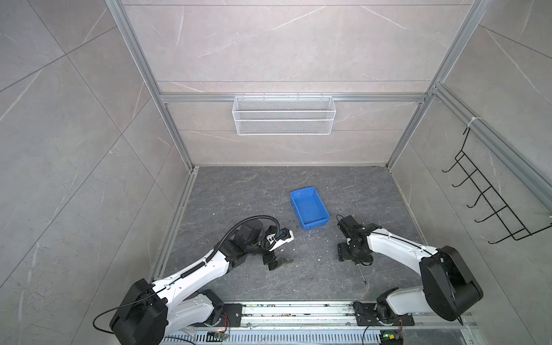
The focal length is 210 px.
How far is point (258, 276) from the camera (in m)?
0.84
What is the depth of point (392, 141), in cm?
115.3
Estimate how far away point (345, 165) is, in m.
1.26
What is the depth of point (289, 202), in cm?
106.7
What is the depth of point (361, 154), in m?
1.22
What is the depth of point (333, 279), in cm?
83.4
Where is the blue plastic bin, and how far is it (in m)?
(311, 212), 1.041 m
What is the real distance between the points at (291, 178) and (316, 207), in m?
0.23
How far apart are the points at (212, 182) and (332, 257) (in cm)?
72.8
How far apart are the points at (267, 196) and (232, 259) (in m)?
0.54
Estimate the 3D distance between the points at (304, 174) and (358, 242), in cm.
60.1
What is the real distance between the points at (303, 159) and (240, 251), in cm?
76.6
